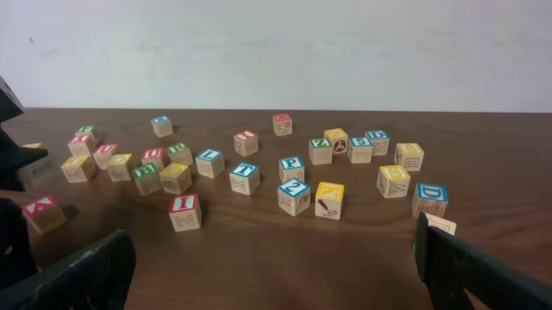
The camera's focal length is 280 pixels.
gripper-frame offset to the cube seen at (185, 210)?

left by 101 millimeters, down by 119 millimeters, forward by 189 millimeters

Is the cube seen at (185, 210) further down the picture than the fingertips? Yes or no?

no

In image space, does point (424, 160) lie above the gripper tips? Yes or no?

yes

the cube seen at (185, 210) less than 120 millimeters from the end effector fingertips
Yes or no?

no

